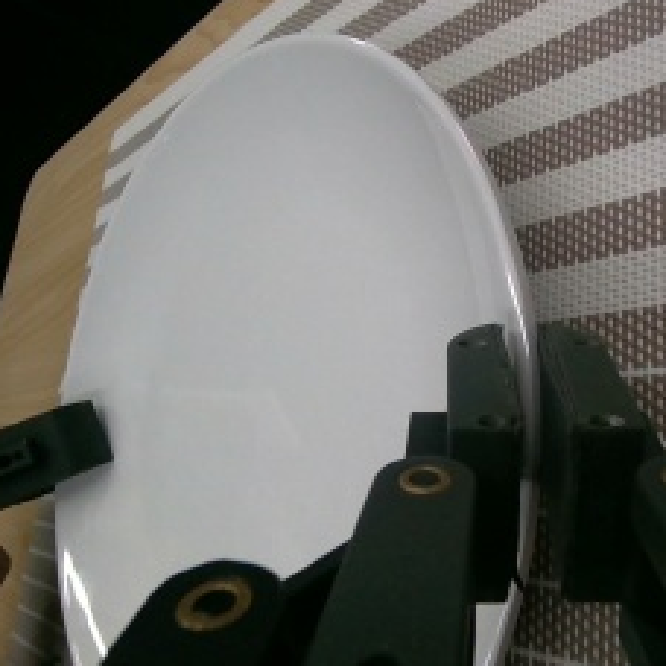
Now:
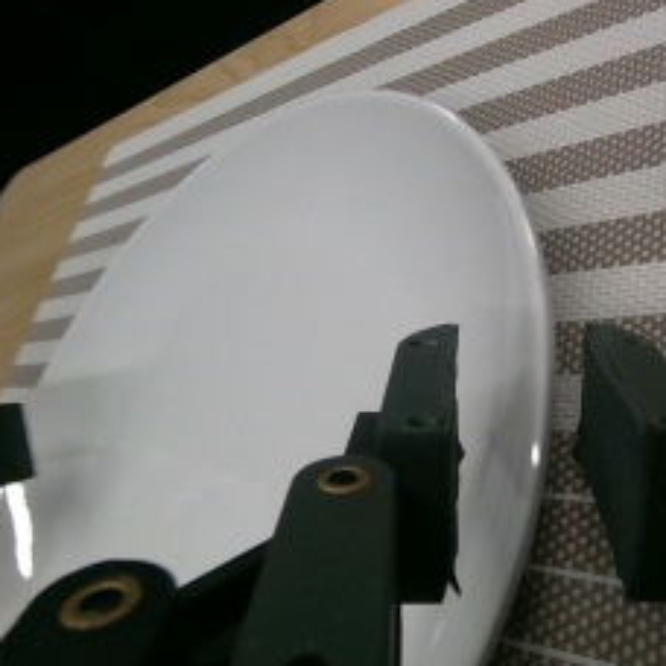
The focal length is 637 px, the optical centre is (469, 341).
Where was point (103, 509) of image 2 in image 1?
[167, 462]
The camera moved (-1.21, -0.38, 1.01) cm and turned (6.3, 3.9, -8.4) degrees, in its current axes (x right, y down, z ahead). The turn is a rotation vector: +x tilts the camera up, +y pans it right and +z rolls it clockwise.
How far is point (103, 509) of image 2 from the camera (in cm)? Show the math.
Same point in image 1: (167, 462)
Lens distortion: small
Without the rotation = (167, 462) rotated by (-6.3, -3.9, 8.4) degrees = (83, 490)
Shift in x = 83 - 103 = -20 px
Pixels from centre = 83 - 469 = -386 px
Depth = (focal length · move right - pixels from centre · move ahead) / shift = (637 · (-1.21) - (-386) · 1.01) / (-20) = (-770.77 - (-389.86)) / (-20) = -380.91 / (-20) = 19.0 cm
